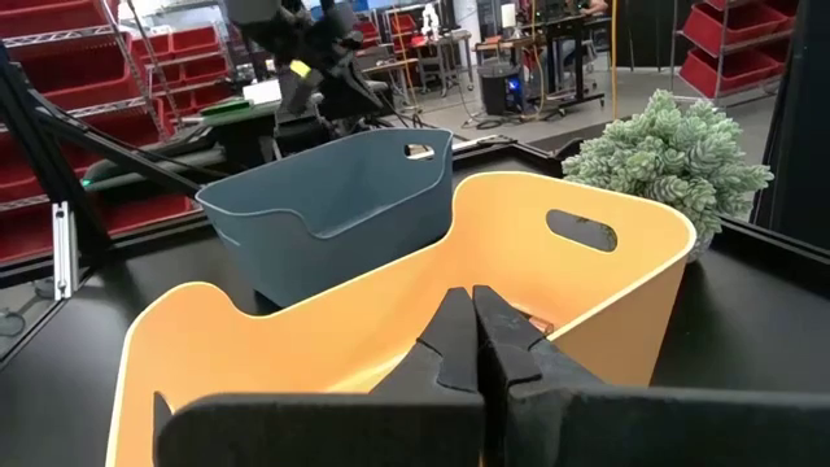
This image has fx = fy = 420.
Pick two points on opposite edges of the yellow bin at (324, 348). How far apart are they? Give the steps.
True size ≈ 26.1 cm
Edges: (123, 351), (685, 259)
Size in pixels = √((685 − 123)² + (351 − 259)²) = 569 px
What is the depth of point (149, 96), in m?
2.024
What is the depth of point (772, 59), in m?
3.736
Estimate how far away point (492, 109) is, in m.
4.659
